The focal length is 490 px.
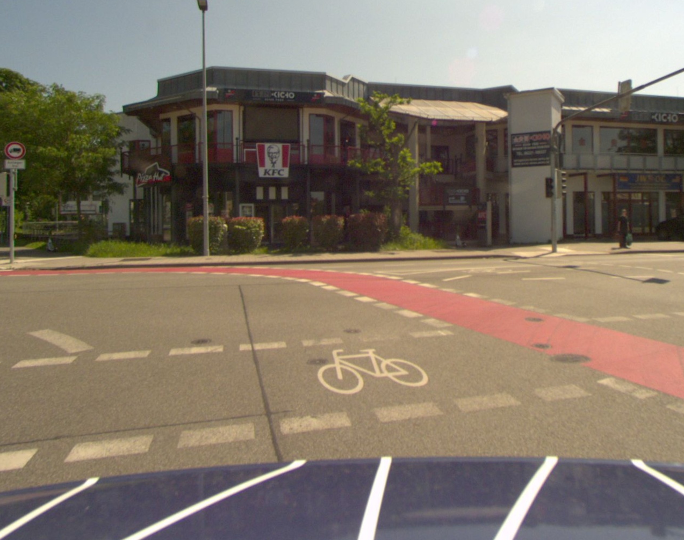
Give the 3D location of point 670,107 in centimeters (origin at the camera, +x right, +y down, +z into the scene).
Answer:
(2068, -1013, 2793)

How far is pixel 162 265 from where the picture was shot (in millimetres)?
16367

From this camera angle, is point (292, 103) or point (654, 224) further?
point (654, 224)

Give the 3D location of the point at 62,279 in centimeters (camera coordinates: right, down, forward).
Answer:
(-729, 18, 1382)

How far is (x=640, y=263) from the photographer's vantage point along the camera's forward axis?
14351mm

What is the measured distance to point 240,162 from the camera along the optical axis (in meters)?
24.1

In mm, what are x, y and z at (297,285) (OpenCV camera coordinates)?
(-908, 318, 11143)

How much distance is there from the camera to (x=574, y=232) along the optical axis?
27757mm

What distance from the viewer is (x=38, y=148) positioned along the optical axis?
23.0 meters

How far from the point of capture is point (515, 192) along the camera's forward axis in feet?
79.2

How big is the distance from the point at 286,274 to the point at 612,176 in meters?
23.1

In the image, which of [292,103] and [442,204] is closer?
[292,103]

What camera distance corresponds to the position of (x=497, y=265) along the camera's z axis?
14719 millimetres

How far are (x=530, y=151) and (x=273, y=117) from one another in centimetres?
1298

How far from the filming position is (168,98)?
2304 centimetres

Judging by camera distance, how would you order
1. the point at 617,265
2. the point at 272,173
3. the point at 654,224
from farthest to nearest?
the point at 654,224
the point at 272,173
the point at 617,265

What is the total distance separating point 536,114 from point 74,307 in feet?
71.4

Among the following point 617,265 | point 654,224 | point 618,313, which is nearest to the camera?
point 618,313

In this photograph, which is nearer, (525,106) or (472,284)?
(472,284)

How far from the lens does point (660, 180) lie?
2649 cm

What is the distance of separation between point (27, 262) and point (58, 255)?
11.8 feet

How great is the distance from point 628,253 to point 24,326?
65.1ft

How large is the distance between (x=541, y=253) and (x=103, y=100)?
20171 mm
